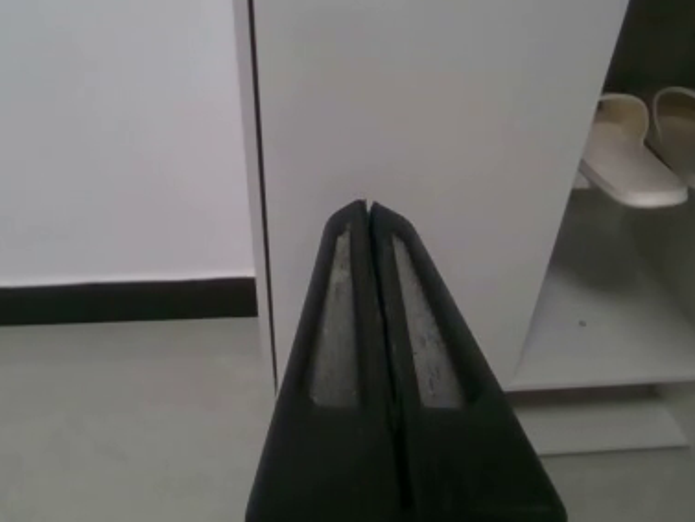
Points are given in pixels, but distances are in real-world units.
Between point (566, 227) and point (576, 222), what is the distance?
0.02 metres

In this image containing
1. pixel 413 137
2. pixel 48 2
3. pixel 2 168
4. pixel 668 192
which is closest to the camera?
pixel 413 137

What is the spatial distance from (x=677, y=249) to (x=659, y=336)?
13.2 cm

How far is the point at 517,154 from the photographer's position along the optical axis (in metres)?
0.51

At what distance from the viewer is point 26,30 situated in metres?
0.69

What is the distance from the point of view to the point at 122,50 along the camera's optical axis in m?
0.72

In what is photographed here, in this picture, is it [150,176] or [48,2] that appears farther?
[150,176]

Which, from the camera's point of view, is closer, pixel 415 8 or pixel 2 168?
pixel 415 8

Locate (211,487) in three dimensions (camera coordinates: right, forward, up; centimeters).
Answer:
(-17.8, 78.0, -29.4)

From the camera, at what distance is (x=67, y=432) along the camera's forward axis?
0.83 m

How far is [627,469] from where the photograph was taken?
32.88 inches

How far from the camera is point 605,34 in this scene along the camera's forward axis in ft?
1.49

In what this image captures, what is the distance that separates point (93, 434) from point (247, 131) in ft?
1.90

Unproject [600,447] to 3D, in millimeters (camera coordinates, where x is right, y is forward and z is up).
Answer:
(341, 841, -253)

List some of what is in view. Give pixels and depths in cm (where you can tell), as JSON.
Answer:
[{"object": "floor", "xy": [6, 445], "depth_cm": 80.8}, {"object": "beige slippers", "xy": [671, 144], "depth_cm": 66.1}, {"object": "shelf", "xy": [581, 201]}]

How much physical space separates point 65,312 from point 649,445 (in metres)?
0.88

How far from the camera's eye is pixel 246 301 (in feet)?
3.14

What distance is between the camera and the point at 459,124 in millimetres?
488
